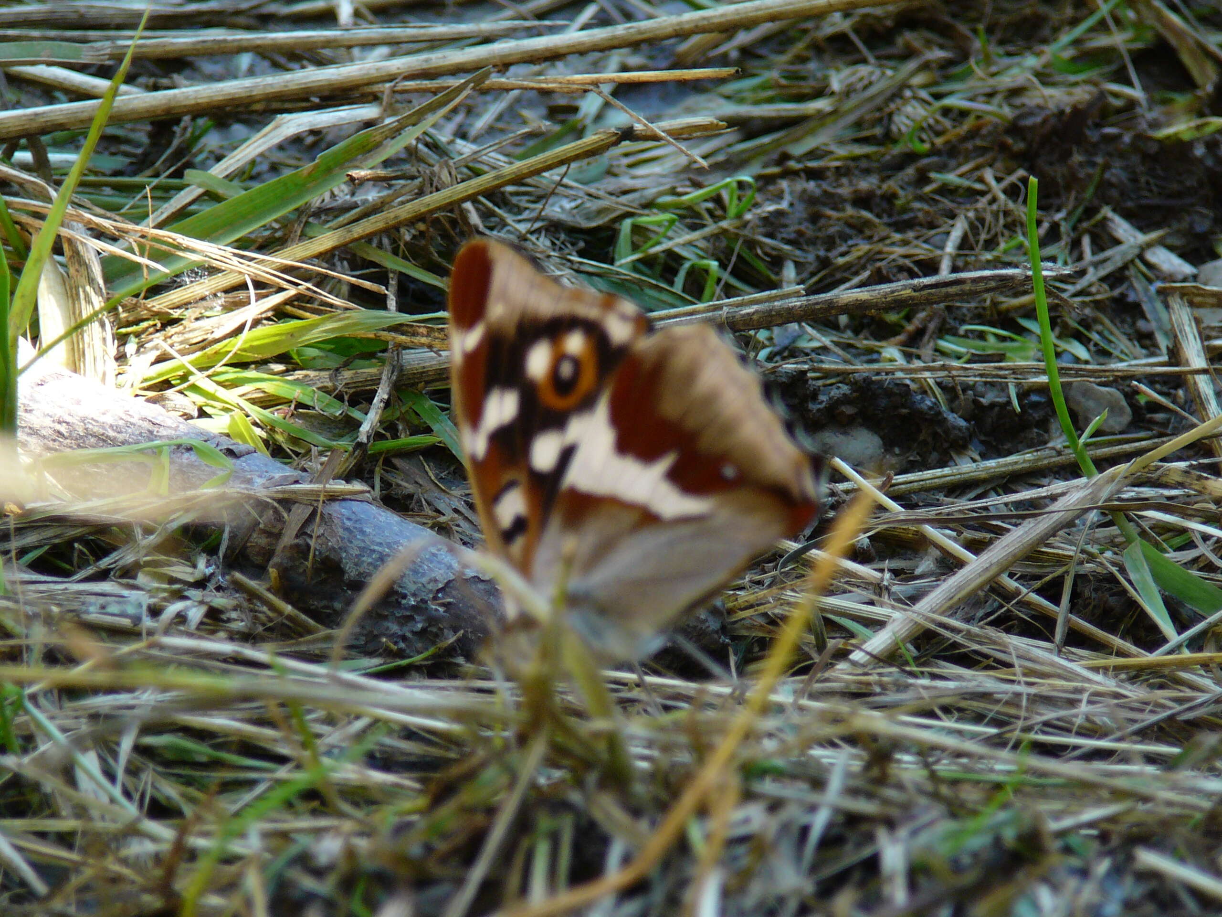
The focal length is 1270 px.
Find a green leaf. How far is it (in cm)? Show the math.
Pixel: (281, 339)
Edges: (144, 378), (413, 317)
Span in the image = sqrt((413 - 144)^2 + (378 - 317)^2) = 276 px
Actual span ≈ 3.0 cm
Distance from the camera = focal length * actual span / span in the image = 1270 * 3.0 / 276 = 13.8 cm
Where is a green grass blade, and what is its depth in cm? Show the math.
Pixel: (291, 190)
Edges: (115, 285), (489, 72)
Span in the image = sqrt((489 - 115)^2 + (285 - 72)^2) = 430 px
Actual span ≈ 4.8 cm
Distance from the camera = focal length * actual span / span in the image = 1270 * 4.8 / 430 = 14.2 cm
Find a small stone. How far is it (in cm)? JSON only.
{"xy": [851, 446], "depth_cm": 14.1}
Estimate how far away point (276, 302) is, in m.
0.141
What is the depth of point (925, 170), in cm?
17.4
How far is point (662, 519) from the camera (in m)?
0.096
